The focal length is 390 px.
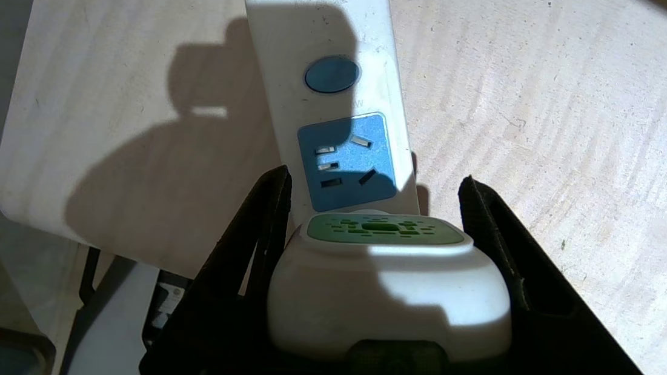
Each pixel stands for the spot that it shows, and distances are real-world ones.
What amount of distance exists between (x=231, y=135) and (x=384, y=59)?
82 mm

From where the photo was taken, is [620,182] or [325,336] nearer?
[325,336]

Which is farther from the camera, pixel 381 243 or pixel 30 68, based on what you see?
pixel 30 68

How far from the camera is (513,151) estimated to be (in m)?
0.191

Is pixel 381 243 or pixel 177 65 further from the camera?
pixel 177 65

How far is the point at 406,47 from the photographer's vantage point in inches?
7.05

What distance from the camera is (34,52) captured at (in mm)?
171

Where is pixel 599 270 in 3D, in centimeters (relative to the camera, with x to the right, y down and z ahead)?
(14.5, 4.5, 20.7)

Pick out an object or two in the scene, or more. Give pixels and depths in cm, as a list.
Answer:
- worktop (557, 132): 19.0 cm

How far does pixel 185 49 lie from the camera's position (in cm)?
17.5

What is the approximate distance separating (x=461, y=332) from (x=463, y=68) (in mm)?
145

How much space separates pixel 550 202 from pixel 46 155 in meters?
0.244

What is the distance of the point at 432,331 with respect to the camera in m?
0.068

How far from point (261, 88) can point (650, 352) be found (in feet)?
0.868

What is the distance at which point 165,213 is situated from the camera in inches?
7.42

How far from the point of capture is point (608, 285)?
20.9 centimetres

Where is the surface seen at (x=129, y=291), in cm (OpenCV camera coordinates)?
(-35.3, 18.0, 67.3)

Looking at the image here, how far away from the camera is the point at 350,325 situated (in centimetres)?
6.7
